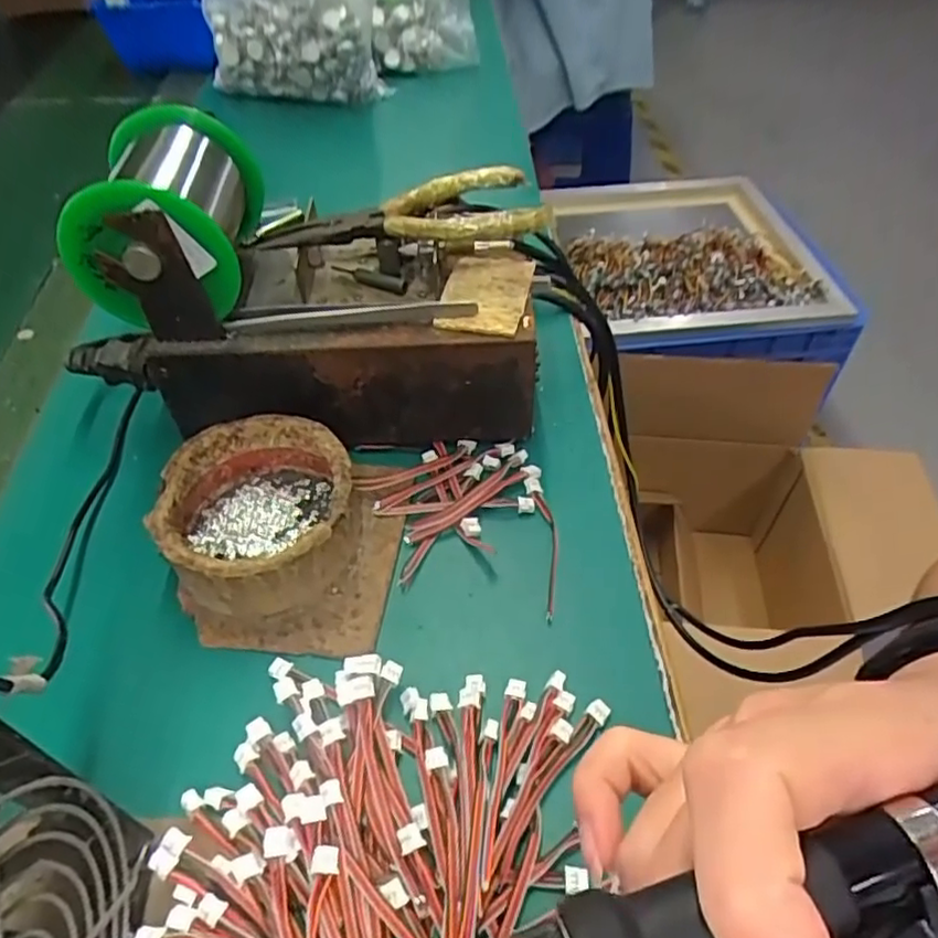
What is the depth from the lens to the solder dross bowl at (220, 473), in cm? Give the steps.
Edge pixels: (157, 496), (349, 496)
Actual span across the line of sight ≈ 8.5 cm
Span in pixels = 349 - 157 = 192 px
Focal length ≈ 700 px
Distance = focal length · actual span / span in pixels = 700 · 8.5 / 192 = 31.0 cm
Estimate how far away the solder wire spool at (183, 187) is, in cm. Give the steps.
Edge pixels: (145, 106), (145, 326)
Actual span across the line of sight ≈ 9.8 cm
Span in pixels = 326 - 106 = 220 px
Distance = focal length · actual span / span in pixels = 700 · 9.8 / 220 = 31.2 cm
